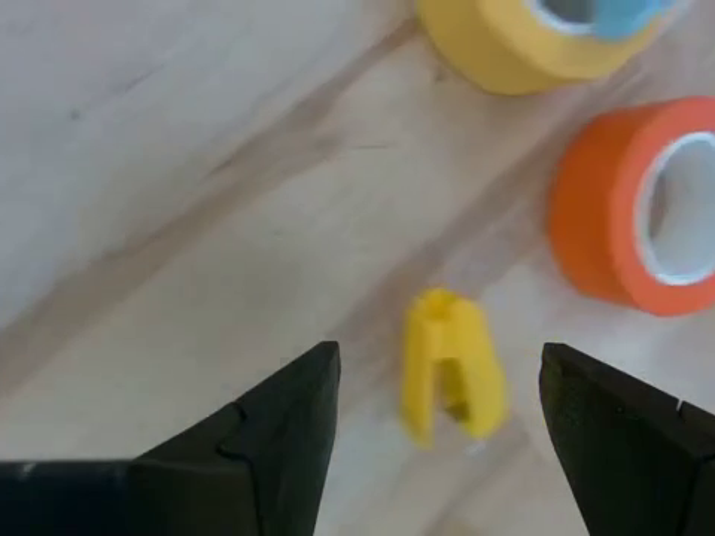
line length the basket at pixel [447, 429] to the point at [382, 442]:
Not in this picture.
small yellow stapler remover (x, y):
[450, 365]
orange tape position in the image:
[663, 201]
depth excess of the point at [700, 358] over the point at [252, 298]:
6 cm.
